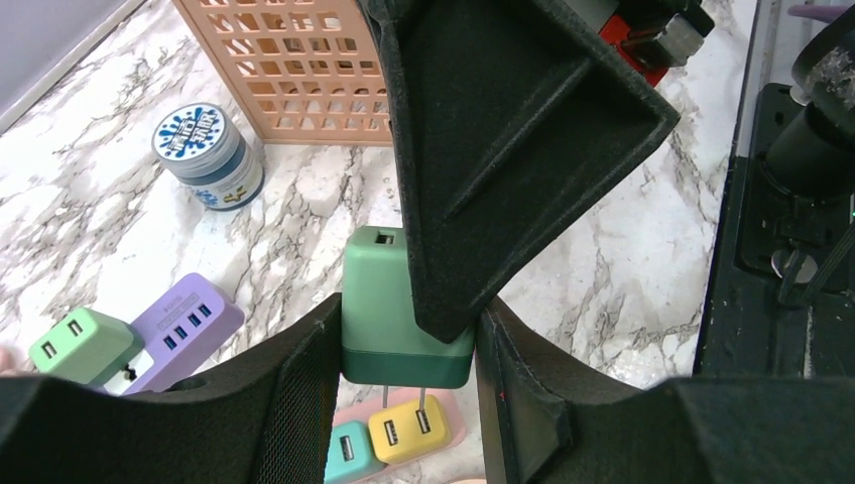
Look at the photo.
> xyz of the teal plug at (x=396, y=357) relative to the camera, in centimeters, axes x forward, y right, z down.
(13.0, -1.0, 3.3)
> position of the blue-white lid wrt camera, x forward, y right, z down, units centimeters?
(34.7, -18.8, -9.0)
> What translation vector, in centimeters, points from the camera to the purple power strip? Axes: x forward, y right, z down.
(31.9, -17.7, 5.3)
